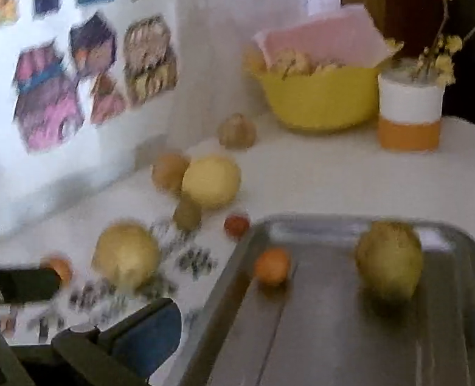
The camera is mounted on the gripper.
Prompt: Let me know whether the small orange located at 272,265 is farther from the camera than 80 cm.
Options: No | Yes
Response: No

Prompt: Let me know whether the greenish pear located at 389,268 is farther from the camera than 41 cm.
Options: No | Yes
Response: No

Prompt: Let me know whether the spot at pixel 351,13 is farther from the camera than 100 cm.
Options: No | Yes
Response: No

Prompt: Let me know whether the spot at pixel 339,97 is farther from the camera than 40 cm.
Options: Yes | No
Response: Yes

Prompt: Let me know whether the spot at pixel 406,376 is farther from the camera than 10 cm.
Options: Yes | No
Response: Yes

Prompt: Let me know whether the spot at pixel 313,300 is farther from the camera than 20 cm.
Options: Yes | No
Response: Yes

